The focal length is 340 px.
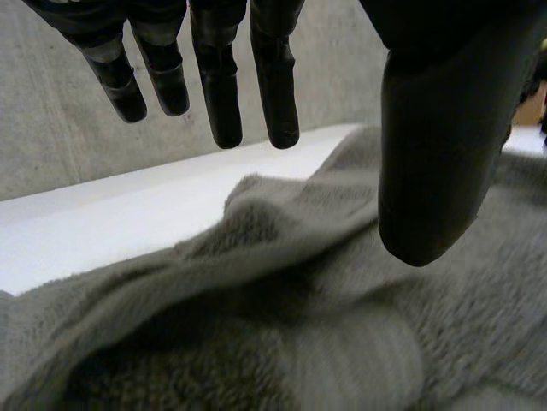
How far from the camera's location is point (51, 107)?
1.635ft

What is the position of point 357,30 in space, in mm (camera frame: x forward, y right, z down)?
(874, 219, -466)

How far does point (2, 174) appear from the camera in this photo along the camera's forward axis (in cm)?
47.8

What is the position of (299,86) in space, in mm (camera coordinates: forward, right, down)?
(789, 59, -288)

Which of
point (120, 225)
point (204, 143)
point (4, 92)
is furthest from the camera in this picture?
point (204, 143)

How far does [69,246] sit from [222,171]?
27.2 centimetres

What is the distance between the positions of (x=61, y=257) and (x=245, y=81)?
1.765 ft

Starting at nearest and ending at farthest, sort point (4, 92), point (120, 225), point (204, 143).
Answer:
1. point (120, 225)
2. point (4, 92)
3. point (204, 143)

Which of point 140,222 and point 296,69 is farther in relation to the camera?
point 296,69

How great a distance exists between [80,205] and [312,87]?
0.60m

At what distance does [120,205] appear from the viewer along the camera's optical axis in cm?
38.8

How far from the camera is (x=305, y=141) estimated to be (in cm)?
72.2

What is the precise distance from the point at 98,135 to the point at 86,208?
207 mm

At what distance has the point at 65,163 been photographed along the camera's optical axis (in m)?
0.52

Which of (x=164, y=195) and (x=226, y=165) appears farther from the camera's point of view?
(x=226, y=165)

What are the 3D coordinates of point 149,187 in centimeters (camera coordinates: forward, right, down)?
(46.3, -17.2, -2.9)

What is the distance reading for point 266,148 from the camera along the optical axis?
68.3cm

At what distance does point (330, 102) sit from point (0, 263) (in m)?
0.77

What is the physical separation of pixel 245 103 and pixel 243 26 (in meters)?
0.15

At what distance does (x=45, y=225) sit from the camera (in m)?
0.35

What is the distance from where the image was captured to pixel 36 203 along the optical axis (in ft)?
1.47

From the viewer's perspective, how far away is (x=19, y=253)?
0.28m

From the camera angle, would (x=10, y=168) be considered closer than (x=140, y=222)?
No
